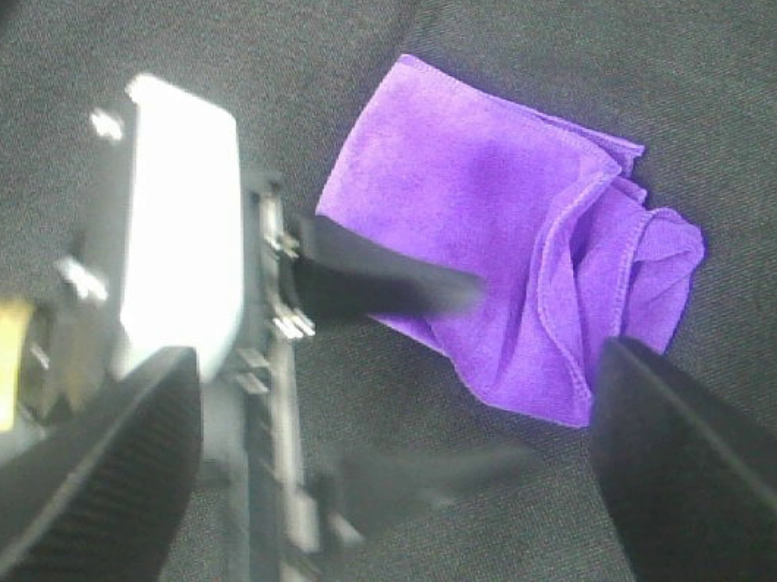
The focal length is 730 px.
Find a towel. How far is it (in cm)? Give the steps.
Location: (474, 182)
Edges: (327, 181), (677, 319)
Apparent size = sqrt((677 - 327)**2 + (319 - 181)**2) = 376 px
True size ~ 18.8 cm
Distance = focal length * true size / apparent size = 730 * 18.8 / 376 = 36.5 cm
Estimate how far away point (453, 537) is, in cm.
35.5
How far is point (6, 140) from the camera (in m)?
0.47
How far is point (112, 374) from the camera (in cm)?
14.7
